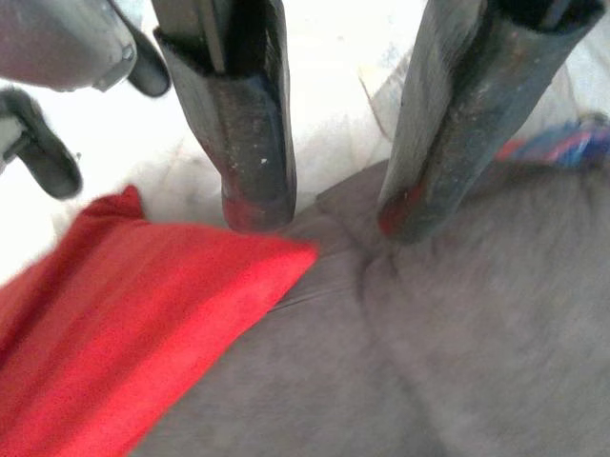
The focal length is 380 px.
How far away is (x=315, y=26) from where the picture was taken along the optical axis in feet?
2.212

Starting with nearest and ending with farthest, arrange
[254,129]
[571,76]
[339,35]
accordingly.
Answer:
[254,129]
[339,35]
[571,76]

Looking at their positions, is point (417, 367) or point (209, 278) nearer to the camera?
point (209, 278)

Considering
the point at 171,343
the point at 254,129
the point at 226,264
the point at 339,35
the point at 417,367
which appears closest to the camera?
the point at 254,129

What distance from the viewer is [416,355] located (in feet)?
1.145

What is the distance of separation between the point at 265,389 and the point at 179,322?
0.601 ft

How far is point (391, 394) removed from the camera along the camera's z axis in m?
0.426

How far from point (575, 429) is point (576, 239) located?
0.183 m

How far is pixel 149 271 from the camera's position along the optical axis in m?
0.313

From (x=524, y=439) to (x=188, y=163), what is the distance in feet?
2.056

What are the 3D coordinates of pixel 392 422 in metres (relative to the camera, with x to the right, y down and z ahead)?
(0.097, 0.220, 0.436)

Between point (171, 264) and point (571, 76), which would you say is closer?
point (171, 264)

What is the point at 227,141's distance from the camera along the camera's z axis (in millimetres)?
61

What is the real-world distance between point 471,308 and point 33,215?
28.34 inches

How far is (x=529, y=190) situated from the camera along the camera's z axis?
0.974 ft

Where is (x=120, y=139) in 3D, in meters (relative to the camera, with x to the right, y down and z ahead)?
(-0.327, -0.164, 0.646)

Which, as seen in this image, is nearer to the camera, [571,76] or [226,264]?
[226,264]

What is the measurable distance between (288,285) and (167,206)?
19.16 inches

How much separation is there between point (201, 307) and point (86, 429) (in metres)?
0.101

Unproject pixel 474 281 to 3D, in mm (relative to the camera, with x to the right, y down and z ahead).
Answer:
(128, 37, 292)

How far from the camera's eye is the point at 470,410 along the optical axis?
354mm

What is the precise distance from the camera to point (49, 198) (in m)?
0.654

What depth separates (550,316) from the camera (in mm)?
282
